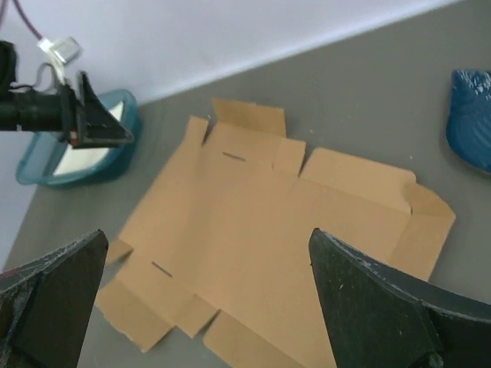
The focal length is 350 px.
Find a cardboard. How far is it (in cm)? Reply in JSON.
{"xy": [225, 222], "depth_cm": 61.7}
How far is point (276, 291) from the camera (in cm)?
51.1
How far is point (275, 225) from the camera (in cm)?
56.7
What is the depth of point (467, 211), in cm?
44.5
